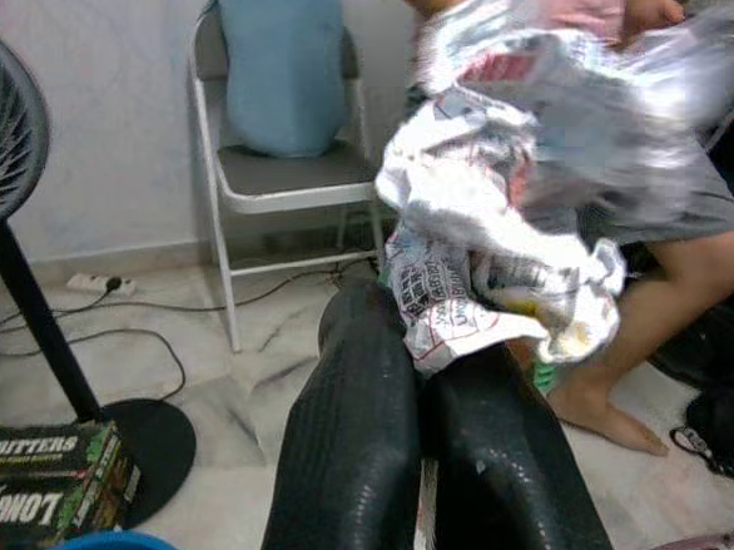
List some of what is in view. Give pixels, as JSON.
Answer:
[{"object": "crumpled wrapper", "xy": [527, 204]}]

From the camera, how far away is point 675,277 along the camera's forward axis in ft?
2.77

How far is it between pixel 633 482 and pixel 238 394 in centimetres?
78.2

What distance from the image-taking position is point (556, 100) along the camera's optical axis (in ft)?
0.24

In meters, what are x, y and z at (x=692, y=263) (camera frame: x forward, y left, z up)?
(0.829, -0.529, 0.018)

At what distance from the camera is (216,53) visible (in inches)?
44.69

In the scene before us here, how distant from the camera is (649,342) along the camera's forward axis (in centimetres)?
86.9

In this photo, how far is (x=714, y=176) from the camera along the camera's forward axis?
811mm

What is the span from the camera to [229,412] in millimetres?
1032

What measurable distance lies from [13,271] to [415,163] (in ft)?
2.73

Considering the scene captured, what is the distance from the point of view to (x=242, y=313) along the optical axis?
1273 millimetres

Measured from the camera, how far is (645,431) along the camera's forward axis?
0.99 metres

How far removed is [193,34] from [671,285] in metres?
1.09

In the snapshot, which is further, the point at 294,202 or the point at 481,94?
the point at 294,202

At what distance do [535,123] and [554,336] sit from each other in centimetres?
3.2

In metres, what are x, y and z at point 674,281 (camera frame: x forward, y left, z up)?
(0.845, -0.510, -0.010)

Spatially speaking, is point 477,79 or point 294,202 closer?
point 477,79

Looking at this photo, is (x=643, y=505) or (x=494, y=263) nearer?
(x=494, y=263)
